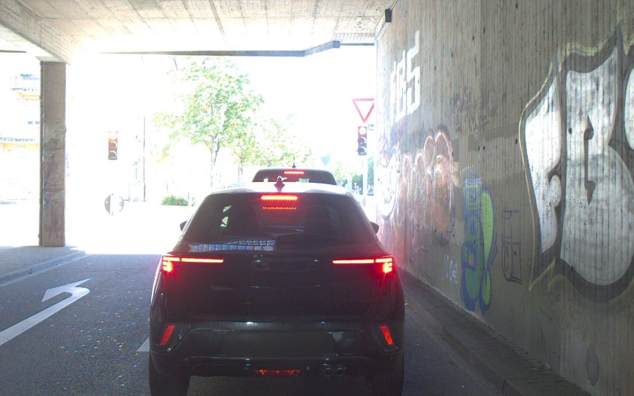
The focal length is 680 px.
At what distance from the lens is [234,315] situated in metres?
4.27

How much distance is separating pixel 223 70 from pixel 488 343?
163 ft

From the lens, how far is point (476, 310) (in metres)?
7.73

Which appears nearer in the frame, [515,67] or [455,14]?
[515,67]

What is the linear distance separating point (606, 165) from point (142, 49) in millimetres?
14166

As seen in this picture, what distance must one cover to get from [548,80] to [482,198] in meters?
2.08

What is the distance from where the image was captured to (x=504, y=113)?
681cm

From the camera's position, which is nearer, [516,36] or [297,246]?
[297,246]

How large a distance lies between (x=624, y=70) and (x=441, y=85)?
16.6 feet

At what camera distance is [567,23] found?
17.5ft

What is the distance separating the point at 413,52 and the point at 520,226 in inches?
227

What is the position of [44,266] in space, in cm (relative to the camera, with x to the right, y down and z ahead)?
(-489, 117, 1210)

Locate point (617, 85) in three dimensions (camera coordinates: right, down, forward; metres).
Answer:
(2.01, -0.72, 4.54)

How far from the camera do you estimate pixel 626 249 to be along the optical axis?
4.41m

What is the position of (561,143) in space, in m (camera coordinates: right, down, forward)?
(1.96, -0.42, 5.44)

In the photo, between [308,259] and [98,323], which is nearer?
[308,259]

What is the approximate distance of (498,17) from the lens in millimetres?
6906

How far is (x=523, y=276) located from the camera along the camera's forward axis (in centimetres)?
624

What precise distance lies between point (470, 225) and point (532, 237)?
1958mm

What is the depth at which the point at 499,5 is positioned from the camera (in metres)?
6.95

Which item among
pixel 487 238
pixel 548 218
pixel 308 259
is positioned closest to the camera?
pixel 308 259

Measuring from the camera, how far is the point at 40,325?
7237mm

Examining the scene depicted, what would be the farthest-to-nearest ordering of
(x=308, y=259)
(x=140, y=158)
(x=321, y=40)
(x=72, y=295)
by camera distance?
(x=140, y=158) > (x=321, y=40) > (x=72, y=295) > (x=308, y=259)
